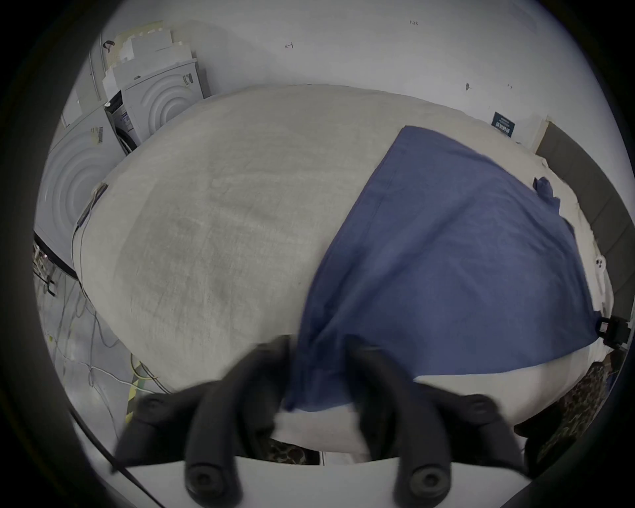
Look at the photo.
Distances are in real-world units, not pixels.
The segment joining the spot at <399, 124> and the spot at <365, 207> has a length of 12.0 inches.
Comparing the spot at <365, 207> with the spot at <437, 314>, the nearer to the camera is the spot at <437, 314>.
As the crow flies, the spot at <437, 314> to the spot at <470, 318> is 1.4 inches.
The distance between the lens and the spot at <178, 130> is 16.5 inches.
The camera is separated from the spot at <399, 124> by 12.6 inches.
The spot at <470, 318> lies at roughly 4.7 inches from the camera.
